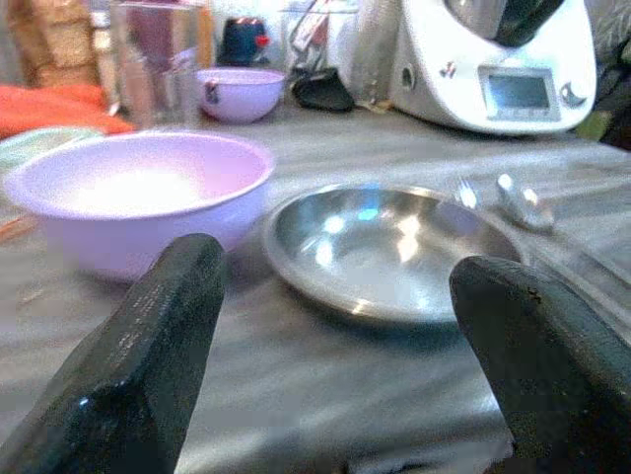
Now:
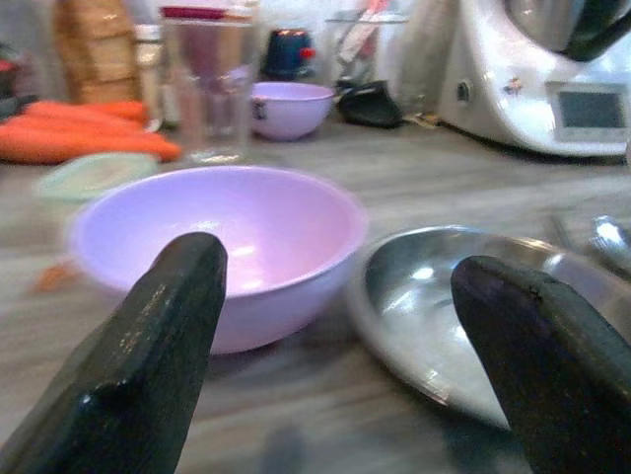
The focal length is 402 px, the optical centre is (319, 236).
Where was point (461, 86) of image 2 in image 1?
[405, 71]
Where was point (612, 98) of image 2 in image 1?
[538, 81]
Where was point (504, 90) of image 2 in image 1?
[439, 73]
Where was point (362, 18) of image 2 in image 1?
[313, 8]
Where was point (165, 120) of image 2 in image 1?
[122, 104]
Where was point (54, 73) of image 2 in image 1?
[11, 58]
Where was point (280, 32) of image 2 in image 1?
[236, 20]
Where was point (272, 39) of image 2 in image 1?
[228, 27]
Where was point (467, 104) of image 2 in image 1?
[410, 88]
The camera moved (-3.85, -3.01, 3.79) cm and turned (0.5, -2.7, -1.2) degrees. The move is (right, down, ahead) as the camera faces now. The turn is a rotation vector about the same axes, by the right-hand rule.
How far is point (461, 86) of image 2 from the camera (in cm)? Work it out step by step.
Same point in image 1: (405, 71)
Lens distortion: small
Without the rotation = (405, 71) rotated by (-0.5, 2.7, 1.2) degrees = (428, 75)
Shift in x = 428 − 461 = -33 px
Pixels from centre = 428 − 319 = 109 px
Depth = (focal length × move right − pixels from centre × move ahead) ÷ shift = (402 × (-3.85) − 109 × 3.79) ÷ (-33) = (-1547.7 − 413.11) ÷ (-33) = -1960.81 ÷ (-33) = 59.4 cm
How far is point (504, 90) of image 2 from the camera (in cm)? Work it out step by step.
Same point in image 1: (439, 73)
Lens distortion: small
Without the rotation = (439, 73) rotated by (-0.5, 2.7, 1.2) degrees = (463, 77)
Shift in x = 463 − 504 = -41 px
Pixels from centre = 463 − 319 = 144 px
Depth = (focal length × move right − pixels from centre × move ahead) ÷ shift = (402 × (-3.85) − 144 × 3.79) ÷ (-41) = (-1547.7 − 545.76) ÷ (-41) = -2093.46 ÷ (-41) = 51.1 cm
